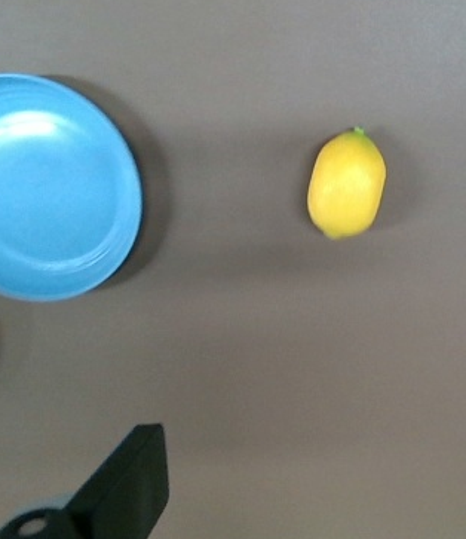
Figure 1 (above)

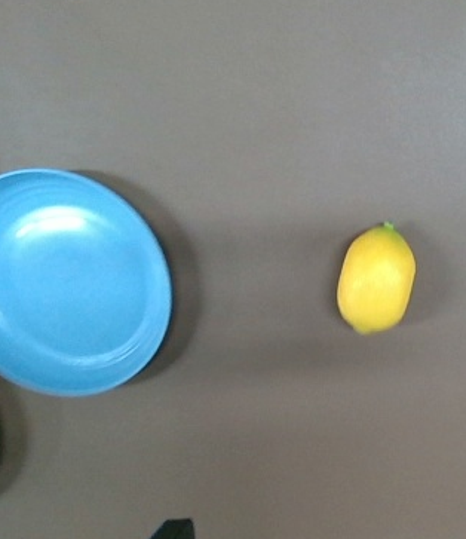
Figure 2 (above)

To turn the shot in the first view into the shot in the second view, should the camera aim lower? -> no
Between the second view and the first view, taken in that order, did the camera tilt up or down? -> down
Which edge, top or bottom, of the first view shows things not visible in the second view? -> bottom
